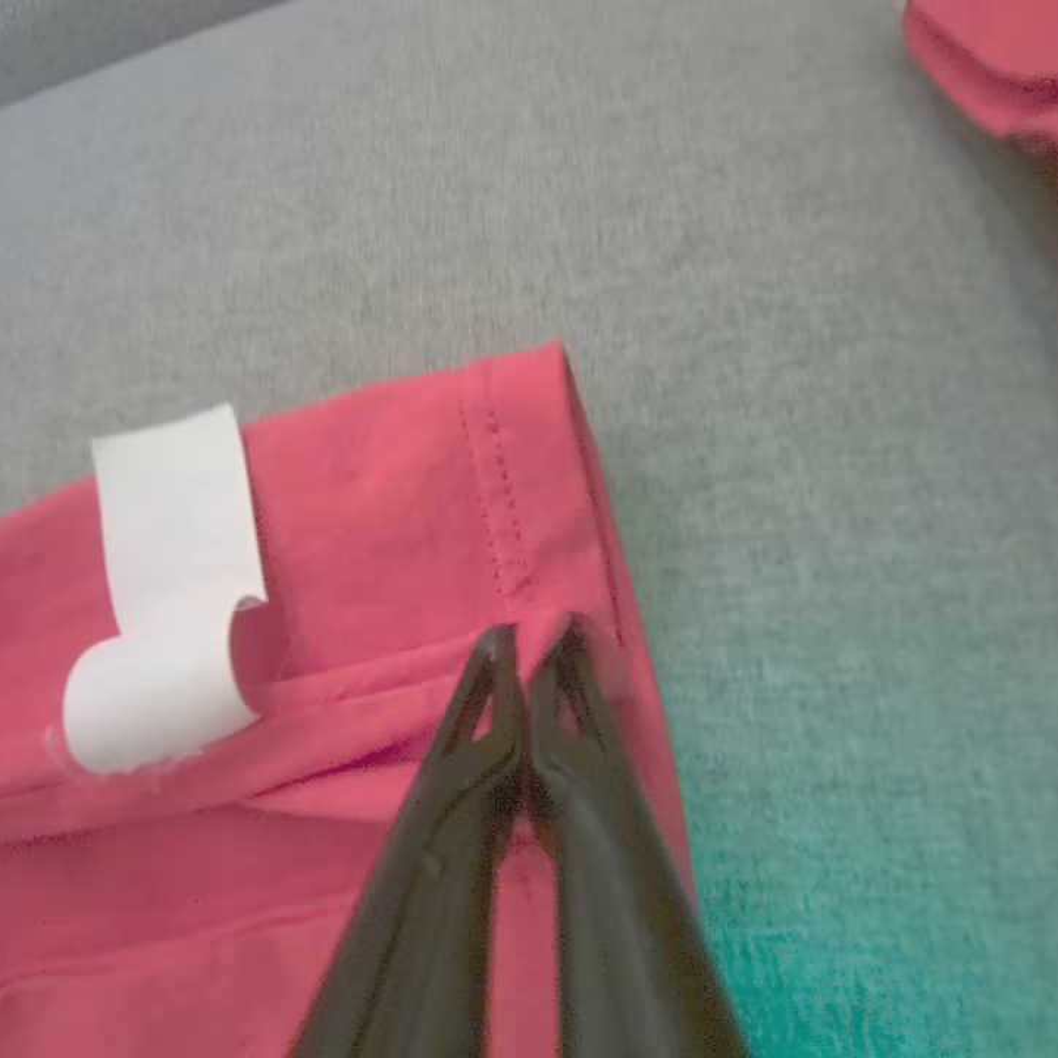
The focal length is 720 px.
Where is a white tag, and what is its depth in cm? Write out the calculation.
Pixel: (163, 588)
Endpoints: (153, 763), (188, 416)
Span in pixels = sqrt((188 - 153)^2 + (763 - 416)^2) = 349 px
Physical span: about 5.7 cm
Distance from the camera = focal length * physical span / span in pixels = 720 * 5.7 / 349 = 11.8 cm
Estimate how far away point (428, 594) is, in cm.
11.5
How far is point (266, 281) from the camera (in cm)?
16.7
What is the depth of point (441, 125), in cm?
17.7
